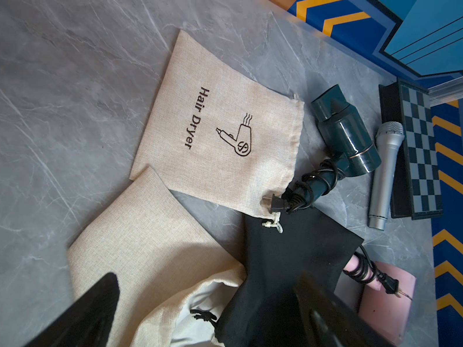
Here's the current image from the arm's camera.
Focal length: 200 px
Is the gripper located right or left of the black hair dryer at (355, 158) in the camera view?

Left

I'm trying to figure out the layout here. Is the black hair dryer at (355, 158) on the left or the right of the beige bag at (219, 143) in the photo?

Right

Is a 0.4 m forward movement of the gripper going to overshoot the black hair dryer at (355, 158) with the fingertips? True or false?

True

Would a 0.1 m forward shift leave the gripper's fingertips beyond the beige bag at (219, 143)? True or false?

False

